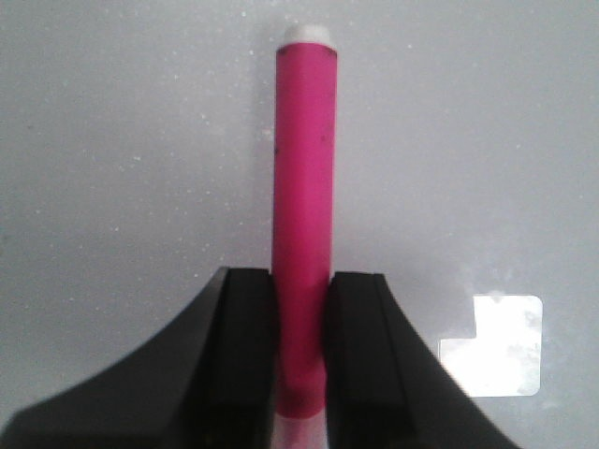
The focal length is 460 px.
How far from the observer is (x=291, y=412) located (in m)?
0.12

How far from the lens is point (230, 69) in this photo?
12.6 cm

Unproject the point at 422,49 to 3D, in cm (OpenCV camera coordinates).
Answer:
(3.5, -4.4, 13.2)

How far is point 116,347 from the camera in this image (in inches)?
5.19

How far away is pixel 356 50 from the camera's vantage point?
0.13 meters

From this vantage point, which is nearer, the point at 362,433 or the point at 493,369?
the point at 362,433

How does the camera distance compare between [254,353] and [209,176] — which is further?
[209,176]

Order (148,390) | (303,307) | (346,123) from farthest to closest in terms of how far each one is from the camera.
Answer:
(346,123) > (303,307) > (148,390)

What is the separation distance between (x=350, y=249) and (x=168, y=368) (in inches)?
2.87

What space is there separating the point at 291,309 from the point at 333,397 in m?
0.03

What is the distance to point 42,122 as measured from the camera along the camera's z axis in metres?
0.12

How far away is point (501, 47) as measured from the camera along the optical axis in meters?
0.13

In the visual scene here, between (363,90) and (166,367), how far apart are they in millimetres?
92

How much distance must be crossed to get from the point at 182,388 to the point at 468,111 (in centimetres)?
10.9

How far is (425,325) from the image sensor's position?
139 mm

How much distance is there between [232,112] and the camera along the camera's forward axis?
0.13 meters

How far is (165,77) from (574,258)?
0.13m

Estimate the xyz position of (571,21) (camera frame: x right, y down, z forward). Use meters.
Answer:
(0.079, -0.053, 0.135)

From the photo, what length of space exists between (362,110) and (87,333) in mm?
101

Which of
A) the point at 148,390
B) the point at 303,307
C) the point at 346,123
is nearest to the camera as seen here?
the point at 148,390

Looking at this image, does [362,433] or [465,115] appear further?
[465,115]

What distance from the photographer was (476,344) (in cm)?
14.1

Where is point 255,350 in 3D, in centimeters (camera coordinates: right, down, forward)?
(-0.8, 2.7, 8.6)
